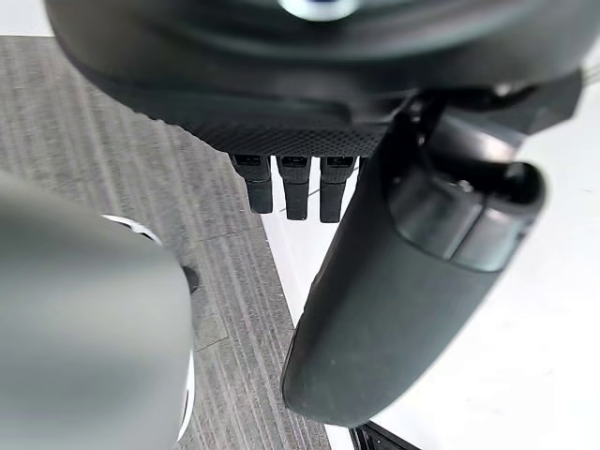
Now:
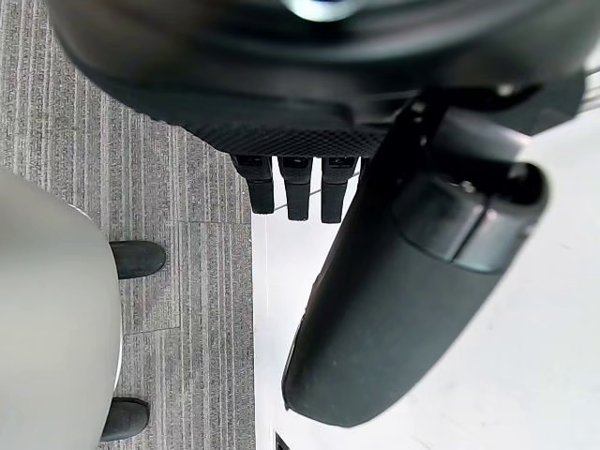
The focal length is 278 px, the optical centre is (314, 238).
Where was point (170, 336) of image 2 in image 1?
[222, 347]
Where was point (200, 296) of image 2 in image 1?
[237, 304]
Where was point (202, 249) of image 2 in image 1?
[227, 261]
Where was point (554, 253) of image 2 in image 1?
[576, 195]
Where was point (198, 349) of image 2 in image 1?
[250, 351]
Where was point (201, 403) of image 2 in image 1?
[266, 397]
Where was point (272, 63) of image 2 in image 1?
on the gripper
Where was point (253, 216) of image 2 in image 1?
[261, 217]
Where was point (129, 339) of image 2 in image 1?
[188, 360]
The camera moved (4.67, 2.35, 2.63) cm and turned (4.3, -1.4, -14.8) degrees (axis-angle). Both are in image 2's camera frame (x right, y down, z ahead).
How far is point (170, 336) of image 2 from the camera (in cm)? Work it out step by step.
Same point in image 1: (222, 347)
Lens distortion: small
Corrected for the turn = (222, 347) rotated by (-4.3, 1.4, 14.8) degrees = (199, 343)
Shift in x = 199 − 170 = 29 px
Pixels from centre = 199 − 314 = -115 px
Depth = (focal length × move right − pixels from centre × move ahead) ÷ shift = (278 × 4.67 − (-115) × 2.63) ÷ 29 = (1298.26 − (-302.45)) ÷ 29 = 1600.71 ÷ 29 = 55.2 cm
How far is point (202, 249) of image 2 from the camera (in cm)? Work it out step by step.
Same point in image 1: (227, 261)
Lens distortion: small
Corrected for the turn = (227, 261) rotated by (-4.3, 1.4, 14.8) degrees = (228, 260)
Shift in x = 228 − 202 = 26 px
Pixels from centre = 228 − 314 = -86 px
Depth = (focal length × move right − pixels from centre × move ahead) ÷ shift = (278 × 4.67 − (-86) × 2.63) ÷ 26 = (1298.26 − (-226.18)) ÷ 26 = 1524.44 ÷ 26 = 58.6 cm
